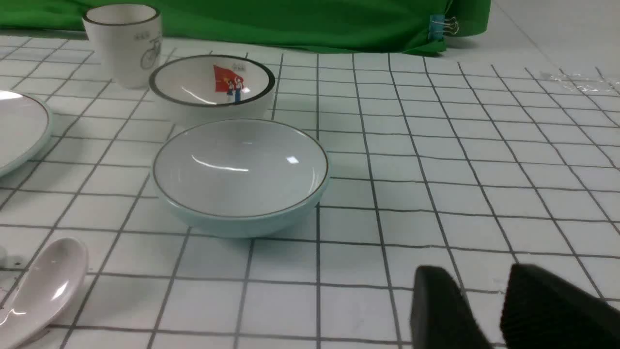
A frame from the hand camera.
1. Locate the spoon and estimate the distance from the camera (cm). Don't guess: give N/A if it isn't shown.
(44, 286), 26.3 cm
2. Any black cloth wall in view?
no
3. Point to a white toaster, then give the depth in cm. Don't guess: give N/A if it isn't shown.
N/A
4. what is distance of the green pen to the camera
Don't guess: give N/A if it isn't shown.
N/A
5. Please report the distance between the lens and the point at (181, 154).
about 36.8 cm
